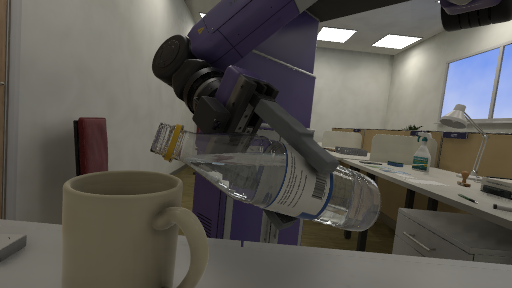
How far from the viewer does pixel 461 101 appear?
3.32 meters

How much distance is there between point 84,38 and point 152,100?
123.8 cm

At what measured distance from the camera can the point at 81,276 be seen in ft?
0.50

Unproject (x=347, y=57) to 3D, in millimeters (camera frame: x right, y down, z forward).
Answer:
(1901, -1797, 5085)

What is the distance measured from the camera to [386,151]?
2064 mm

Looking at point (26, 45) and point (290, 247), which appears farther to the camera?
point (26, 45)

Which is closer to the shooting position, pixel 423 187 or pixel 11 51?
pixel 423 187

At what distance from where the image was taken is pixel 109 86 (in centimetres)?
201.5

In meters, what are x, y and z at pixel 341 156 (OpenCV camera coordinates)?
(0.773, 0.113, 2.214)

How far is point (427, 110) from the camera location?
12.987 ft

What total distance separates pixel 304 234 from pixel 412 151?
118.1 centimetres

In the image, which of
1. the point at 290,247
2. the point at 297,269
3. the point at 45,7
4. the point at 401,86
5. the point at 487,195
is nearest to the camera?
the point at 297,269

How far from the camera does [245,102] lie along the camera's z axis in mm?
255

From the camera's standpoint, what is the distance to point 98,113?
1.91 metres

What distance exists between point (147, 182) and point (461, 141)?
7.686 ft

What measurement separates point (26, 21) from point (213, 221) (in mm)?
1433

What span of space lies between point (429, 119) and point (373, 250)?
2847 mm

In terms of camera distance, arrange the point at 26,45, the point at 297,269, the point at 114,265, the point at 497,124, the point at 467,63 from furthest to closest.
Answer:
the point at 467,63 → the point at 497,124 → the point at 26,45 → the point at 297,269 → the point at 114,265

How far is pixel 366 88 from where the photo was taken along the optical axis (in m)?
5.14

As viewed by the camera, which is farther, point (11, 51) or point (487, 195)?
point (11, 51)

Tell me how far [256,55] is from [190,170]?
402.7 cm

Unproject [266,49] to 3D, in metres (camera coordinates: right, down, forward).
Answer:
(0.036, -0.321, 0.832)

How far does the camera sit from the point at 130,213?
6.05 inches
